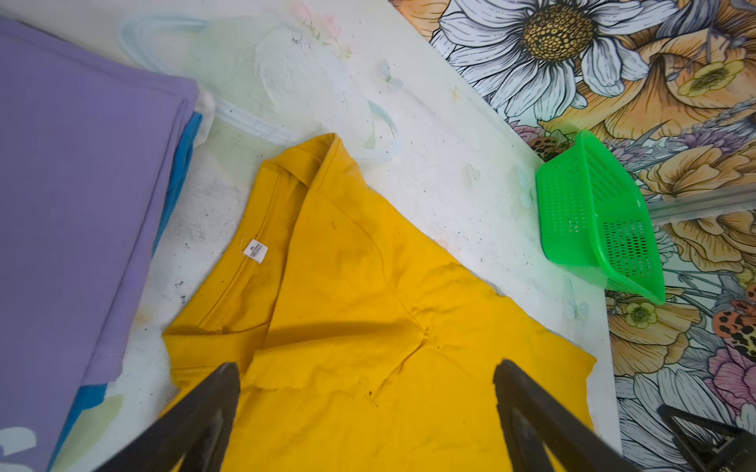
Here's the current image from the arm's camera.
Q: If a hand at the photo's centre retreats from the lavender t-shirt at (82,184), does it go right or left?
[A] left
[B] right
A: B
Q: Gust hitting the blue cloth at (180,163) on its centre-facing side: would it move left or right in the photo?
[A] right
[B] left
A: B
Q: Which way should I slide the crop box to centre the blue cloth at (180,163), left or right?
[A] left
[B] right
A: A
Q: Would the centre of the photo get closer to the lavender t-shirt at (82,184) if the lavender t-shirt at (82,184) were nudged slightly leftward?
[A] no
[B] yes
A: A
